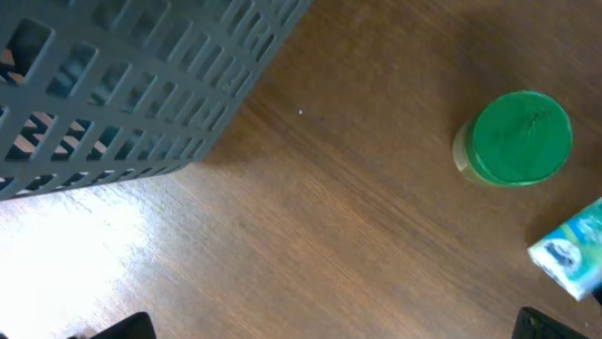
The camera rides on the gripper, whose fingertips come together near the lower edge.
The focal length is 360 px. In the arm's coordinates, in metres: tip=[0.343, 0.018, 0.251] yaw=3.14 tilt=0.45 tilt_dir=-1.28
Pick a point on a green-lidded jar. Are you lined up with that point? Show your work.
Green-lidded jar: pixel (519, 137)
Going straight down, the gripper lands at: (373, 231)
Error right in the picture ≈ 0.104 m
Error up in the picture ≈ 0.077 m
Picture right, in the arm's axes = (cos(yaw), sin(yaw)) = (cos(3.14), sin(3.14)) = (-1.000, 0.002)
Picture up, in the arm's axes = (-sin(yaw), cos(yaw)) = (-0.002, -1.000)
Move = error right × picture right + error up × picture up = 0.104 × (-1.000, 0.002) + 0.077 × (-0.002, -1.000) = (-0.104, -0.077) m
Goal = tip + move = (0.343, 0.018) + (-0.104, -0.077) = (0.239, -0.059) m
Length of the move = √((-0.104)² + (-0.077)²) = 0.129 m
Lined up (within 0.02 m)? 0.129 ≥ 0.02, so no
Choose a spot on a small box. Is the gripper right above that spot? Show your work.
Small box: pixel (592, 246)
Going straight down, the gripper lands at: (373, 231)
Error right in the picture ≈ 0.177 m
Error up in the picture ≈ -0.004 m
Picture right, in the arm's axes = (cos(yaw), sin(yaw)) = (cos(3.14), sin(3.14)) = (-1.000, 0.002)
Picture up, in the arm's axes = (-sin(yaw), cos(yaw)) = (-0.002, -1.000)
Move = error right × picture right + error up × picture up = 0.177 × (-1.000, 0.002) + (-0.004) × (-0.002, -1.000) = (-0.177, 0.004) m
Goal = tip + move = (0.343, 0.018) + (-0.177, 0.004) = (0.166, 0.022) m
Length of the move = √((-0.177)² + 0.004²) = 0.177 m
Lined up (within 0.02 m)? 0.177 ≥ 0.02, so no
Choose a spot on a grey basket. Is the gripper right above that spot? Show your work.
Grey basket: pixel (112, 91)
Going straight down, the gripper lands at: (373, 231)
Error right in the picture ≈ -0.127 m
Error up in the picture ≈ 0.088 m
Picture right, in the arm's axes = (cos(yaw), sin(yaw)) = (cos(3.14), sin(3.14)) = (-1.000, 0.002)
Picture up, in the arm's axes = (-sin(yaw), cos(yaw)) = (-0.002, -1.000)
Move = error right × picture right + error up × picture up = -0.127 × (-1.000, 0.002) + 0.088 × (-0.002, -1.000) = (0.127, -0.088) m
Goal = tip + move = (0.343, 0.018) + (0.127, -0.088) = (0.470, -0.070) m
Length of the move = √(0.127² + (-0.088)²) = 0.155 m
Lined up (within 0.02 m)? 0.155 ≥ 0.02, so no
